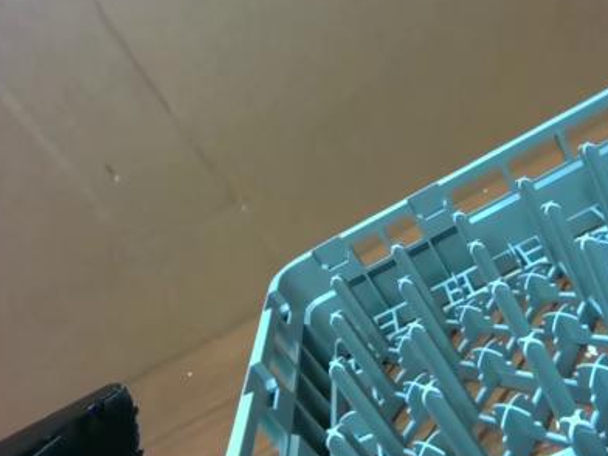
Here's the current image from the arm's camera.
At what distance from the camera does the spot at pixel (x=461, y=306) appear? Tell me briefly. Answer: The camera is separated from the spot at pixel (x=461, y=306) by 41 cm.
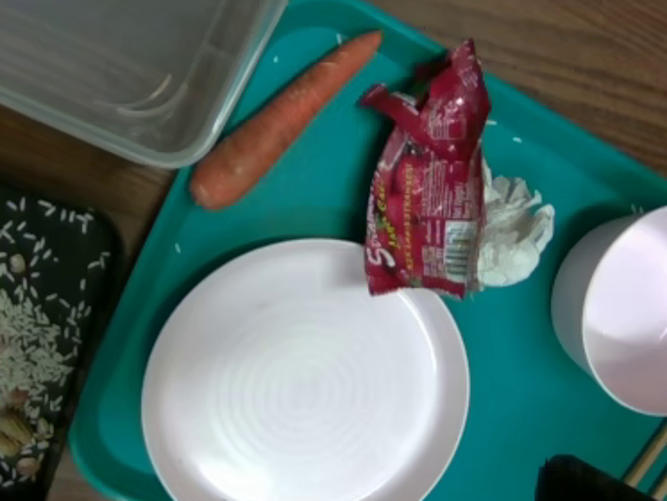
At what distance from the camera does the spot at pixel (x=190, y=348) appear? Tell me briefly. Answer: The camera is separated from the spot at pixel (x=190, y=348) by 31 cm.
